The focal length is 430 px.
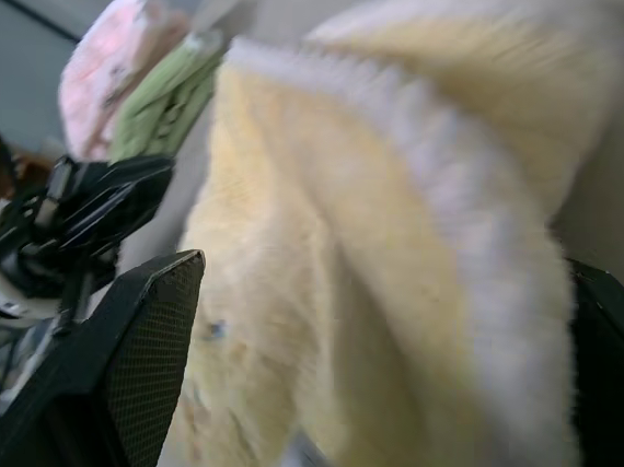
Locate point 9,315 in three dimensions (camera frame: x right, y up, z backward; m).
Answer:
(-0.160, -0.043, -0.225)

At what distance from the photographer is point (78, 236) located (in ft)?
0.719

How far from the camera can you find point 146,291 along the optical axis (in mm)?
72

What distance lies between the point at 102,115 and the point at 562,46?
0.399 metres

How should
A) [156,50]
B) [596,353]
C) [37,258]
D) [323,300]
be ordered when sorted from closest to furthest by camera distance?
[596,353], [323,300], [37,258], [156,50]

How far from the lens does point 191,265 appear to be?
0.327 feet

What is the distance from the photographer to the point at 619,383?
62 millimetres

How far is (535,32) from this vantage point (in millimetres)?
77

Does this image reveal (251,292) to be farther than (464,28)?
Yes

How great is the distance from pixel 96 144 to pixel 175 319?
1.241ft

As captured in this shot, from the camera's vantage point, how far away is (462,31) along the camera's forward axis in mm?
81

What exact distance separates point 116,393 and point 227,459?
66mm

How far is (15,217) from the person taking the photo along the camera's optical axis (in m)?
0.217

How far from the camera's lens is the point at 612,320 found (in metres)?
0.064

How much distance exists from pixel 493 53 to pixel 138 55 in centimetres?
35.0

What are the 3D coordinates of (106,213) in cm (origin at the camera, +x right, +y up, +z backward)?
(-10.1, 1.0, -21.2)

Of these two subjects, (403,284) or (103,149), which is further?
(103,149)

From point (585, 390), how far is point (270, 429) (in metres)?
0.070

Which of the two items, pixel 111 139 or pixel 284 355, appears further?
pixel 111 139

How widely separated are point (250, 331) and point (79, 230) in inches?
5.69

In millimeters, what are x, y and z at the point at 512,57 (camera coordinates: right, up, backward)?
(35, 31, -75)

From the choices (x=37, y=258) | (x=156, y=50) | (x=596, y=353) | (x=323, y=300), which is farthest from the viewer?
(x=156, y=50)

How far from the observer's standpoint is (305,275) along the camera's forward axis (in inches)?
4.17
